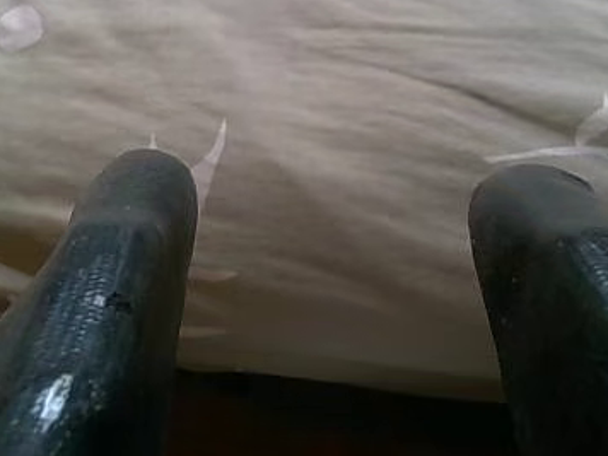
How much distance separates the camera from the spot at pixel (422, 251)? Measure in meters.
Approximately 0.259 meters.
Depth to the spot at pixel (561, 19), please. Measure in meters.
Approximately 0.266 meters.
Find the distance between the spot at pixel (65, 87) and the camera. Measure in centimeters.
Approximately 26.8 centimeters.
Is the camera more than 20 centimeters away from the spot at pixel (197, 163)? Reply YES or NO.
YES.
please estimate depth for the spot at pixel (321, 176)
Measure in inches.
Approximately 10.2 inches.
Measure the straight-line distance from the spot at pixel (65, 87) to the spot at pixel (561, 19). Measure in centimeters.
Approximately 19.7 centimeters.
